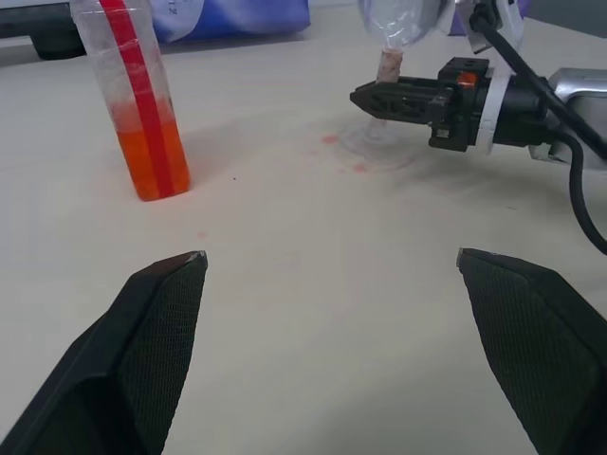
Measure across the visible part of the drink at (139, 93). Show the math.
True size: about 3.9 cm
Edges: (106, 102), (168, 87)
Size in pixels = sqrt((168 - 106)^2 + (102 - 87)^2) = 64 px
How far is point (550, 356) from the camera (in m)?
0.067
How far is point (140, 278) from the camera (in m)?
0.077
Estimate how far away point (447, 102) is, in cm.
24.8
